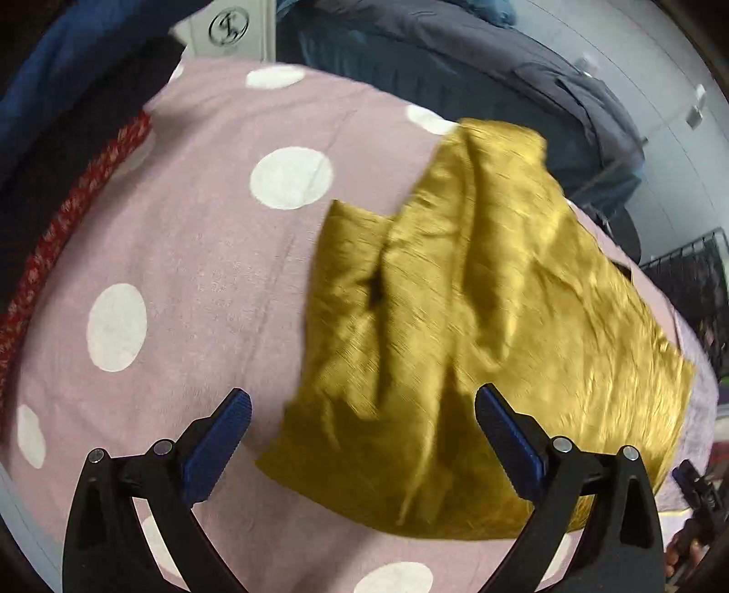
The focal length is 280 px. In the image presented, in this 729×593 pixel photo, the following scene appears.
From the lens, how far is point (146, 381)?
0.462 feet

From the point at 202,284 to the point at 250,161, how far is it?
0.111 m

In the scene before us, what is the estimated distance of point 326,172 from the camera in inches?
8.17

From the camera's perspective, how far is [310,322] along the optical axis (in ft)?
0.553

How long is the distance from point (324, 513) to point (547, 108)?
859mm

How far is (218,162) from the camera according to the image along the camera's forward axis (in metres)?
0.193

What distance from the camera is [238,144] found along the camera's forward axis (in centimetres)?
20.1

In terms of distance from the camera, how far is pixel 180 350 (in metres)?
0.153

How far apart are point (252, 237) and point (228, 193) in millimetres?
48

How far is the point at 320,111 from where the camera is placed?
0.229m

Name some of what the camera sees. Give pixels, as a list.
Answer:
- mustard-yellow garment (492, 319)
- red knitted cloth (59, 228)

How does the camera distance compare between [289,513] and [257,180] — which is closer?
[289,513]

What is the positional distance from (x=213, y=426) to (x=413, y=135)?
0.935 feet

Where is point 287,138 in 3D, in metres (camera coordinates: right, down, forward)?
(-0.067, -0.151, 0.212)

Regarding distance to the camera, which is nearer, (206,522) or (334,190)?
(206,522)

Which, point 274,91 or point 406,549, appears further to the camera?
point 274,91

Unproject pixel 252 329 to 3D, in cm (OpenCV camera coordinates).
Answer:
(-6.9, 1.3, 16.6)

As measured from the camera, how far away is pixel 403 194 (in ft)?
0.705
